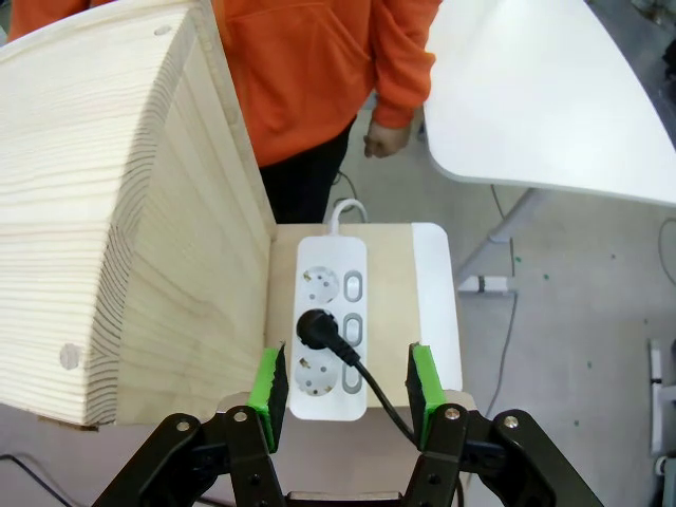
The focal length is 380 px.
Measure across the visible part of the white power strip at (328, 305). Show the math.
True span ~ 17.7 cm
Edges: (327, 420), (330, 236)
Span in pixels = sqrt((330 - 327)**2 + (420 - 236)**2) = 184 px
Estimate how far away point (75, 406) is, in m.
0.086
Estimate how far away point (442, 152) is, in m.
0.544
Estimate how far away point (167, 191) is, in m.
0.148
